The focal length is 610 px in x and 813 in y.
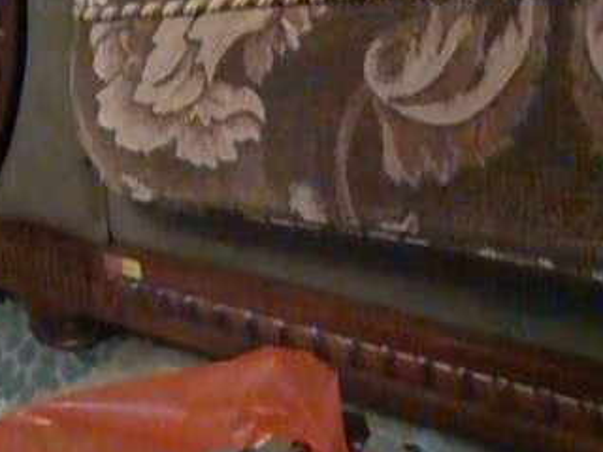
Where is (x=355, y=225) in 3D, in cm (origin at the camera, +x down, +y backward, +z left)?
(-0.1, -53.7, -4.6)

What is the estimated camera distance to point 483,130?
474 mm

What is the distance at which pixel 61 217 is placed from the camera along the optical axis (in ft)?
2.578

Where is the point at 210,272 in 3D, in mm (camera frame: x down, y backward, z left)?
(41, -729, 109)

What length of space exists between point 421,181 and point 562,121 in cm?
10.9

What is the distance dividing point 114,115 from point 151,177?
59 millimetres

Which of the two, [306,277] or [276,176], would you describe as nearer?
[276,176]

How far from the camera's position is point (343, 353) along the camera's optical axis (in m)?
0.680

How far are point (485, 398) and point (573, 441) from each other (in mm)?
87

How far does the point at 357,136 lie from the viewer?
0.512m

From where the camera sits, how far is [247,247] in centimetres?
69.7

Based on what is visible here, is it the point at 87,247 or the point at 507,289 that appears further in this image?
the point at 87,247

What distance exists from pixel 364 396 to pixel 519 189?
28.0 cm

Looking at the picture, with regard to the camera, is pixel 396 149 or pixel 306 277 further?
pixel 306 277

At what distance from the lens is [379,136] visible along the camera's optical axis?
0.505 meters

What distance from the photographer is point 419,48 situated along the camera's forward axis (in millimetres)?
483

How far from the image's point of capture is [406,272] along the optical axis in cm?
63.5

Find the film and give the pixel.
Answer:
[321,451]
